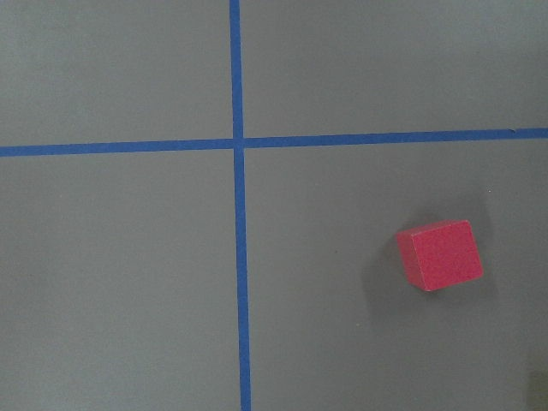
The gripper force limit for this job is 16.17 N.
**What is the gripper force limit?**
The gripper force limit is 16.17 N.

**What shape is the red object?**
The red object is shaped like a cube.

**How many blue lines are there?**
Two blue lines.

**is the spot at (396, 217) closer than 20 centimetres to the camera
(Y/N)**
N.

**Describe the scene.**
A pinkish-red block sits on a plain grey surface, to the right of centre. Blue lines cross on the surface, and a small brownish patch shows at the lower right edge.

